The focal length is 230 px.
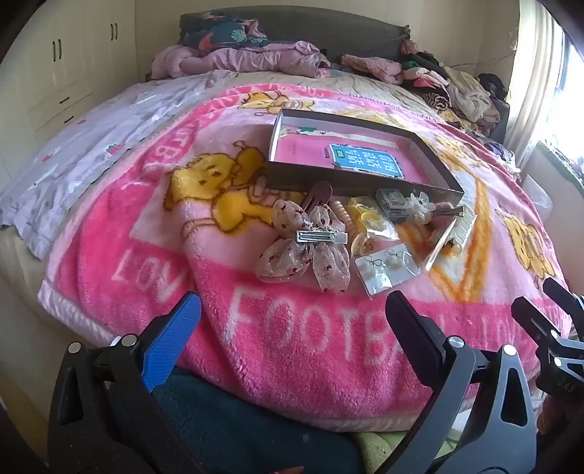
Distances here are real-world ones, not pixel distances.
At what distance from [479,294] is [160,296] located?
35.9 centimetres

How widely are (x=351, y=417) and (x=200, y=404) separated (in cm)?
13.1

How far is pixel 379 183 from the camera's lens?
0.877ft

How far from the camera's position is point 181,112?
1.656ft

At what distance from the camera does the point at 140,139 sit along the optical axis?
0.393m

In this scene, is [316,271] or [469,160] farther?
[469,160]

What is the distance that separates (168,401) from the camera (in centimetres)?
12.9

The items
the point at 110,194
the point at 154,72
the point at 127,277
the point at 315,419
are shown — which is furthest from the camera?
the point at 154,72

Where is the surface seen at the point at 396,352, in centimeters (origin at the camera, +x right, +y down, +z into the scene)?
(9.4, 10.8, 16.6)

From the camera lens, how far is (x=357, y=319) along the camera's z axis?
0.611 feet

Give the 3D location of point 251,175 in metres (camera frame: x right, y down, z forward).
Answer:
(-0.055, -0.078, 0.296)

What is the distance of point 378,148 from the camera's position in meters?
0.401

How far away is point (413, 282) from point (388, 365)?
0.305 ft

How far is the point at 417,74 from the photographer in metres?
1.168

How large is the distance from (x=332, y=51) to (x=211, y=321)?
2141mm

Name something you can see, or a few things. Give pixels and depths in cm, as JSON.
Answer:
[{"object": "box", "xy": [365, 190], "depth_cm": 27.7}, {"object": "blanket", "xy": [292, 346], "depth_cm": 16.8}]

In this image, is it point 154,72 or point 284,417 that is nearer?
point 284,417

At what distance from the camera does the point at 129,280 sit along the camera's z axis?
18.6 cm
